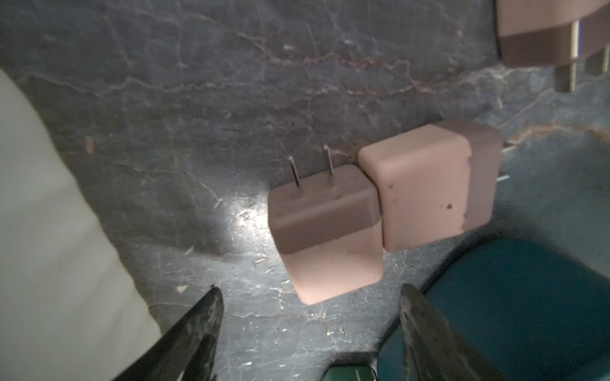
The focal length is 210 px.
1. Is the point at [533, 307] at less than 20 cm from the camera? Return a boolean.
true
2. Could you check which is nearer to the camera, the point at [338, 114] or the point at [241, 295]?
the point at [338, 114]
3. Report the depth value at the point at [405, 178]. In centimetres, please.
7.6 cm
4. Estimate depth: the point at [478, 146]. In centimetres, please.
7.5 cm
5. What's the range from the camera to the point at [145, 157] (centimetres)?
8.0 cm
